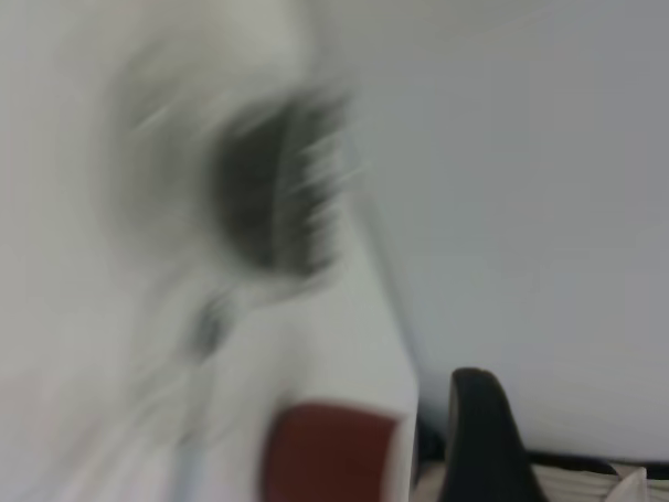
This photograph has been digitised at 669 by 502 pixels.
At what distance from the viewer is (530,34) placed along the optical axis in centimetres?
52.1

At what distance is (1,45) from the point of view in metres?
0.22

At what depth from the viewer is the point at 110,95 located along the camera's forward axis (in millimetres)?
272

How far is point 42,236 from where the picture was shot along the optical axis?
0.24 m

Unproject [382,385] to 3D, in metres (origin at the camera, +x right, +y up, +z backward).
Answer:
(0.056, -0.159, -0.790)

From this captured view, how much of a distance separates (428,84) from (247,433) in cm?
33.5

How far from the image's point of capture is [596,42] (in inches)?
20.08

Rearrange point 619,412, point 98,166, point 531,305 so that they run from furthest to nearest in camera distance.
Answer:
point 619,412, point 531,305, point 98,166

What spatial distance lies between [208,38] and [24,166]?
0.16 meters

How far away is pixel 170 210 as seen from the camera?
1.053ft

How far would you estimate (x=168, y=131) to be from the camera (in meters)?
0.32

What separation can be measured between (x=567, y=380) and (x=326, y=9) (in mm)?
655

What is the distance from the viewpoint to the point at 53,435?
26.0 cm

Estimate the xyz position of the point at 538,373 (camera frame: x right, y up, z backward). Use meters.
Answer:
(0.295, -0.178, -0.975)

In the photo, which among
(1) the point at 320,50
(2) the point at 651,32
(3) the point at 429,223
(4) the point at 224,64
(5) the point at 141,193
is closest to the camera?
(5) the point at 141,193

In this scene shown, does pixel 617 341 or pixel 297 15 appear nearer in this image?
pixel 297 15

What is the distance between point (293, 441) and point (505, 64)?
339mm

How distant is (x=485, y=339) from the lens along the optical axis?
0.94m

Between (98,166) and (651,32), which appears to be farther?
(651,32)

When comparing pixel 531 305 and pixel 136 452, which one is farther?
pixel 531 305

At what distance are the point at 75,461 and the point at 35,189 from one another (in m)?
0.11

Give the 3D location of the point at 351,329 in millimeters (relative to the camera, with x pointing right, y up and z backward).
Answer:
(17, -76, -655)

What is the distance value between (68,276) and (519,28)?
397 mm
